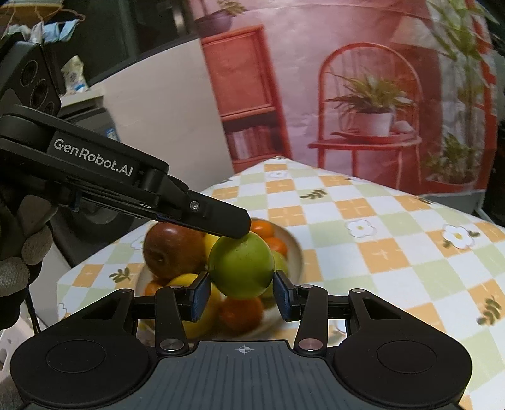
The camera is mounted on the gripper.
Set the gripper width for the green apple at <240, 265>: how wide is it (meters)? About 0.039 m across.
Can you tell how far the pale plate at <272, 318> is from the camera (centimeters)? About 19.0 cm from the camera.
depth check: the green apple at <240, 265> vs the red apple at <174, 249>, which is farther The red apple is more distant.
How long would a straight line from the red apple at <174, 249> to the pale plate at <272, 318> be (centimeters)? Best guess: 10.9 cm.
